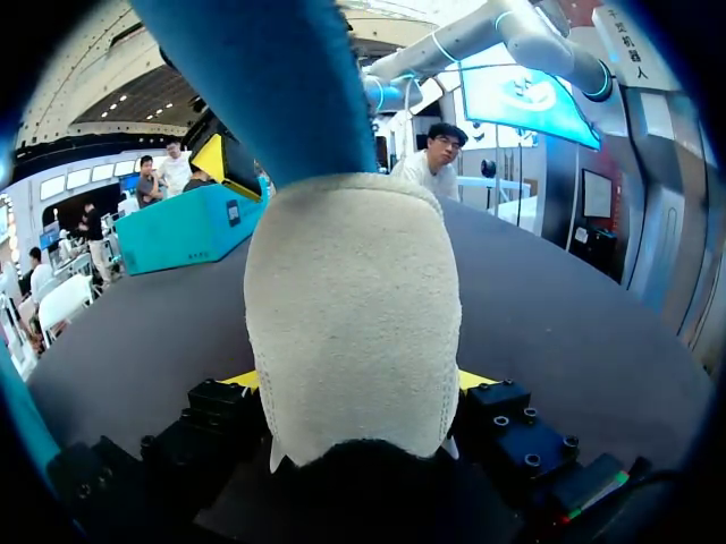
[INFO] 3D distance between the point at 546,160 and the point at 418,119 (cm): 474
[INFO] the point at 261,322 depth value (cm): 6
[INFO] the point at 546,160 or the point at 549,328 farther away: point at 546,160
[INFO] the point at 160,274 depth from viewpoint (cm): 35
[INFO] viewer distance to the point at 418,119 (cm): 487
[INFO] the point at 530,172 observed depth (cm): 227
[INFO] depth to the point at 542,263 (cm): 29
